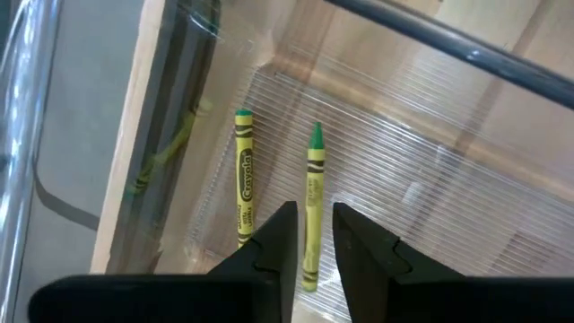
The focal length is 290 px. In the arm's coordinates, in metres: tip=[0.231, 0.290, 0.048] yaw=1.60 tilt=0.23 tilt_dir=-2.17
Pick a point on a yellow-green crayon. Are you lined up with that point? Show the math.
Yellow-green crayon: pixel (316, 152)
Where the gripper would land: (323, 189)
Error right in the image ≈ -0.005 m
Error up in the image ≈ 0.016 m
Image right, in the arm's axes = (cos(yaw), sin(yaw)) = (cos(1.60), sin(1.60)) = (-0.029, 1.000)
Image up, in the arm's axes = (-sin(yaw), cos(yaw)) = (-1.000, -0.029)
Move = error right × image right + error up × image up = -0.005 × (-0.029, 1.000) + 0.016 × (-1.000, -0.029) = (-0.016, -0.005) m
Goal = tip + move = (0.231, 0.290) + (-0.016, -0.005) = (0.215, 0.285) m
Length of the move = √((-0.016)² + (-0.005)²) = 0.017 m
Lined up (within 0.02 m)? 0.017 < 0.02, so yes
